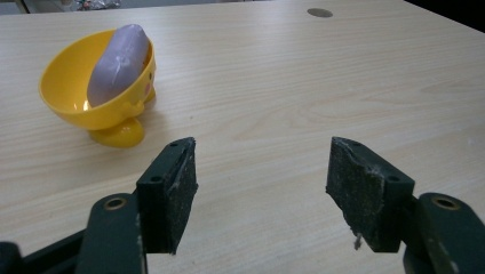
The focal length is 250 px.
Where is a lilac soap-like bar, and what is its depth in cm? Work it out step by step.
Position in the image: (118, 69)
Edges: (101, 58), (137, 78)
Apparent size = sqrt((137 - 101)^2 + (78 - 58)^2) = 41 px
Physical size ≈ 2.9 cm
Depth = focal length * physical size / apparent size = 250 * 2.9 / 41 = 17.7 cm
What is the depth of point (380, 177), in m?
0.071
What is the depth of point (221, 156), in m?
0.205
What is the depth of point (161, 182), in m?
0.067
